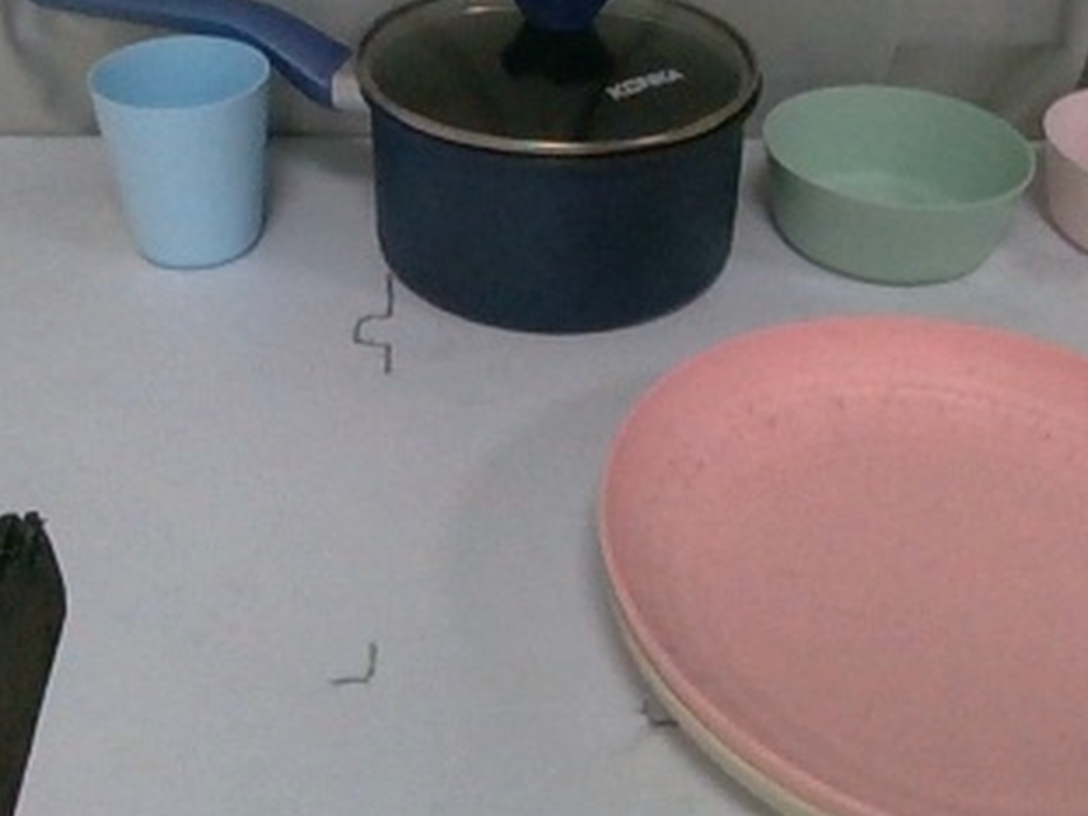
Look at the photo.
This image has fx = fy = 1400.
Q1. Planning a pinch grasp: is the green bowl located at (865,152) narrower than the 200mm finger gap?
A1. yes

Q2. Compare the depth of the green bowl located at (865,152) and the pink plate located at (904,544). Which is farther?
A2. the green bowl

